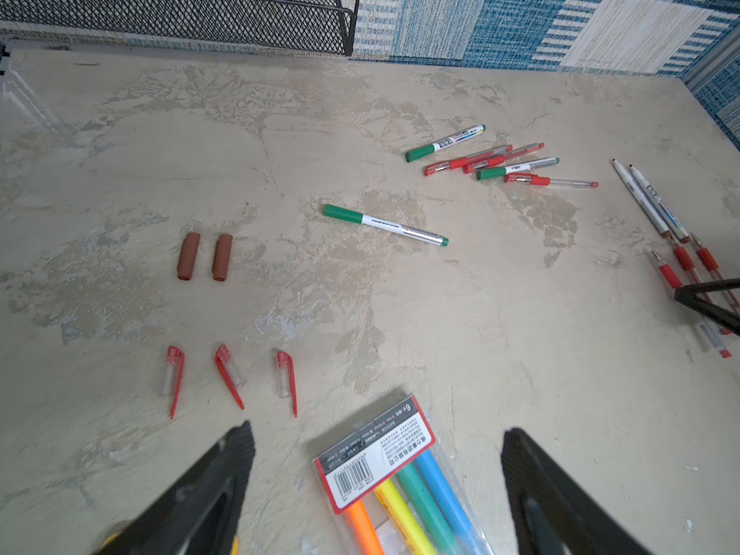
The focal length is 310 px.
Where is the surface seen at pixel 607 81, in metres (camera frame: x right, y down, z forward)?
(0.453, -0.350, 0.571)

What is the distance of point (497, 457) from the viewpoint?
27.9 centimetres

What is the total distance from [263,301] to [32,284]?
0.184 metres

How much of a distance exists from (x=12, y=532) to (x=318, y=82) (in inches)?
18.94

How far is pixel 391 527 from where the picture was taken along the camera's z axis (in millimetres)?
242

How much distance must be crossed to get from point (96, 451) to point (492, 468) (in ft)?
1.013

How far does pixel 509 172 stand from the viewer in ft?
1.344

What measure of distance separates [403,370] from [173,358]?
194mm

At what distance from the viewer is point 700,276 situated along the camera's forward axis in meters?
0.415

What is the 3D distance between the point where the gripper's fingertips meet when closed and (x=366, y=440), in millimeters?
169

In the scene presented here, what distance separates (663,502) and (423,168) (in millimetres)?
401

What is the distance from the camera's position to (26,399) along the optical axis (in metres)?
0.236

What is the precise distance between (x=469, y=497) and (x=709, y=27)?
0.886 m

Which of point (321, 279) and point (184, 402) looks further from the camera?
point (321, 279)

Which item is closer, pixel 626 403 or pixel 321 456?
pixel 321 456

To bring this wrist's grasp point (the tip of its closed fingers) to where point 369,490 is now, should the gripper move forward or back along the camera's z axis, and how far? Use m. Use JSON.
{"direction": "forward", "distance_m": 0.140}

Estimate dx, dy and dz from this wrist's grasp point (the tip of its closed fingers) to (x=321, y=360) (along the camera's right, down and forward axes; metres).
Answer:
(-0.045, 0.021, 0.187)

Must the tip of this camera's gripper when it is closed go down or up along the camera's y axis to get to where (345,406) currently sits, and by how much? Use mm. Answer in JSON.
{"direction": "down", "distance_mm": 55}

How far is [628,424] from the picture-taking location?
1.029 feet

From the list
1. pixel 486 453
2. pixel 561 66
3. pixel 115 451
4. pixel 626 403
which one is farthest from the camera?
pixel 561 66

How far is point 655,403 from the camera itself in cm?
32.9

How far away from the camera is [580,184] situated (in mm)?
434

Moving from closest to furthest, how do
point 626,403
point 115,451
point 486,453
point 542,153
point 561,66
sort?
point 115,451
point 486,453
point 626,403
point 542,153
point 561,66

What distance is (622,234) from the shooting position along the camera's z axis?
0.417 metres

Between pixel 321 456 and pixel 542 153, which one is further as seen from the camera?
pixel 542 153

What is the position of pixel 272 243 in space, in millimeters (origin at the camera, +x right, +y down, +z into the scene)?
(-99, -33, 317)

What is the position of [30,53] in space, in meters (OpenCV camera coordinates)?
(-0.386, -0.239, 0.354)
